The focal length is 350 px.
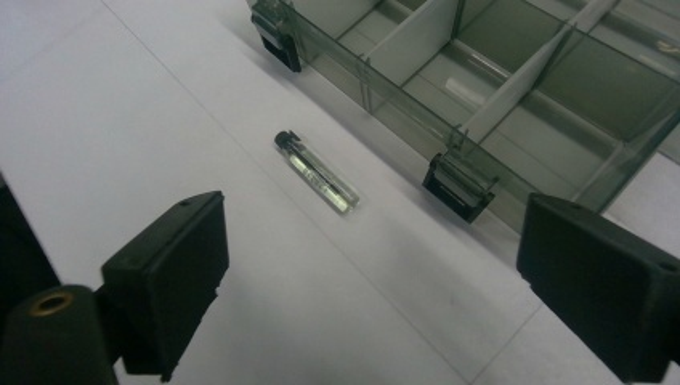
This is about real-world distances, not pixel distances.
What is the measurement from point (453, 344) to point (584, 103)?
0.391 ft

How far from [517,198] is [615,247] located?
6.0cm

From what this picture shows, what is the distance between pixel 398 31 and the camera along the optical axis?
0.141m

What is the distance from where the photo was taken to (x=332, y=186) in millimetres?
167

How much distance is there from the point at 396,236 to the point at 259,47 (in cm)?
13.6

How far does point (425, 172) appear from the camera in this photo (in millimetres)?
164

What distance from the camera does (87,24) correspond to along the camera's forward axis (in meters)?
0.230

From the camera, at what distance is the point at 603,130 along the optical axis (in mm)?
156

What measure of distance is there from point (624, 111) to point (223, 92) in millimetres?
191

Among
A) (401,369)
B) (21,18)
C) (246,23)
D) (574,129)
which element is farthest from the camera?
(21,18)

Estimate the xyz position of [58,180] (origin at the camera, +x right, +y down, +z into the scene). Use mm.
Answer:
(-155, -6, 191)

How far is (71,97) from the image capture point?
0.688 ft

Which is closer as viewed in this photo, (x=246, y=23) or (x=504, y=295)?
(x=504, y=295)

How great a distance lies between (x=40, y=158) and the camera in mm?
197

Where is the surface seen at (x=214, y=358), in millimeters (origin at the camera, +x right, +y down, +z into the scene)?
(-54, 71, 149)

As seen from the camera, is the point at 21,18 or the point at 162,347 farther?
the point at 21,18

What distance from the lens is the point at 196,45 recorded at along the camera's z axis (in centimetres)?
21.1

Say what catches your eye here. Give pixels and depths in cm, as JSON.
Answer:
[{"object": "black cap", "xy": [283, 140], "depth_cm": 17.1}]
